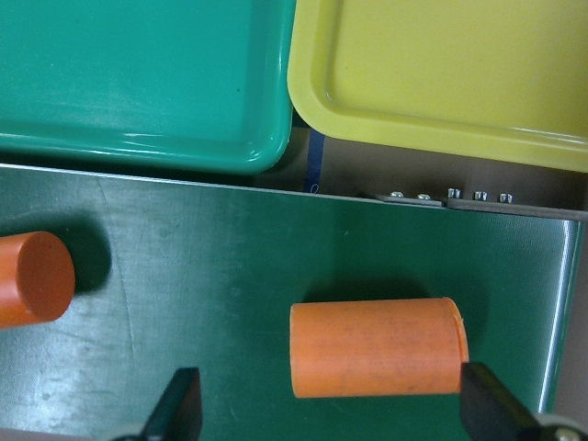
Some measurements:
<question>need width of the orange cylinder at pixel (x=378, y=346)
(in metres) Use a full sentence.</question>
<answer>The breadth of the orange cylinder at pixel (x=378, y=346) is about 0.04 m.</answer>
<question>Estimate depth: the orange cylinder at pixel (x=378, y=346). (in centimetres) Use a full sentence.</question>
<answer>From the lens, the orange cylinder at pixel (x=378, y=346) is about 20 cm away.</answer>
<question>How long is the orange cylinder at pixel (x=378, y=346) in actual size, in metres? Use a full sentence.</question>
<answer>The estimated length of the orange cylinder at pixel (x=378, y=346) is 0.08 m.</answer>
